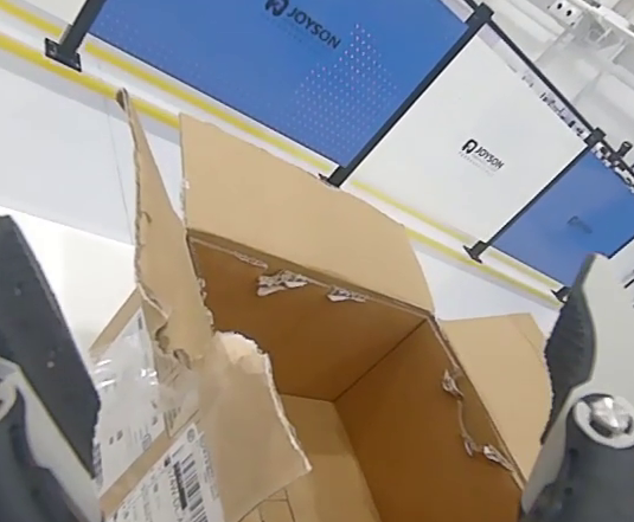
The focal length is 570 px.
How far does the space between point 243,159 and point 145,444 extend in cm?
24.8

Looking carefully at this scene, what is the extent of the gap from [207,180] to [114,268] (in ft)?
0.63

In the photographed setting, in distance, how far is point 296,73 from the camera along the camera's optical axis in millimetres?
2443

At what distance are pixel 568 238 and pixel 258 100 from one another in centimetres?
261.6

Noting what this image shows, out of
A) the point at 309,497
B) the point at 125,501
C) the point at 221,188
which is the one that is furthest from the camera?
the point at 309,497

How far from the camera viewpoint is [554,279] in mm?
4361

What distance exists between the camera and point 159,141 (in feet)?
6.96

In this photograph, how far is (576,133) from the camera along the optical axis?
326.8 cm

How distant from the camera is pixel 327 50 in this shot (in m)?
2.40

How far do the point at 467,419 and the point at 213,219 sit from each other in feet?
0.98

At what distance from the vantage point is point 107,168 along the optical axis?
1789mm

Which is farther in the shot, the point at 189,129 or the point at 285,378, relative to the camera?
the point at 285,378

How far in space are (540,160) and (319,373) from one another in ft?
10.34

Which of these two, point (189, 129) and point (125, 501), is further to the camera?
point (189, 129)

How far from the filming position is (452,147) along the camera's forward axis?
3.06 metres

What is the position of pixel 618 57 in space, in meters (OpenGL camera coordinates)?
(4.007, 2.714, -7.392)

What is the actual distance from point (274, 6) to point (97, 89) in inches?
30.05

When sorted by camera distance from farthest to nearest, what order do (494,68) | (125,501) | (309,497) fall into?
1. (494,68)
2. (309,497)
3. (125,501)

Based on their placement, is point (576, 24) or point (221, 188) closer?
point (221, 188)

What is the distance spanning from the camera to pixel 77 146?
69.71 inches

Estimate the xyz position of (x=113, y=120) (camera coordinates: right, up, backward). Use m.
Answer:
(-0.744, 0.516, -2.022)

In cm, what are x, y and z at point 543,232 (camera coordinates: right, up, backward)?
(154.5, 19.4, -387.7)

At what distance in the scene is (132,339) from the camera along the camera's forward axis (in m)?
0.40
